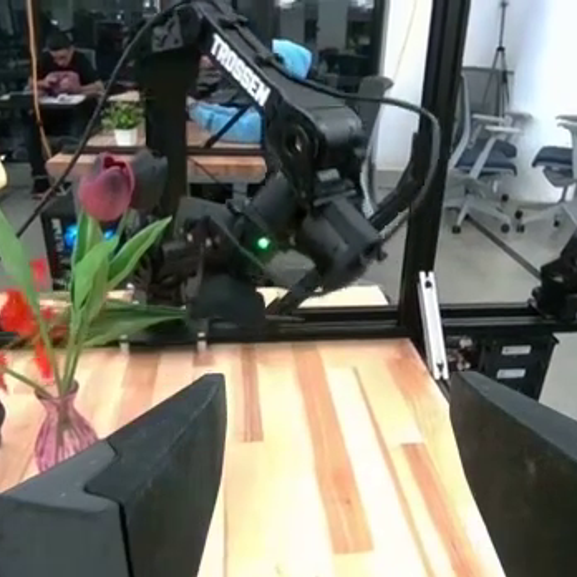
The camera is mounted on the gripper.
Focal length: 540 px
1. Please say distance from gripper finger tip until the maroon tulip at 105,188.
roughly 32.5 cm
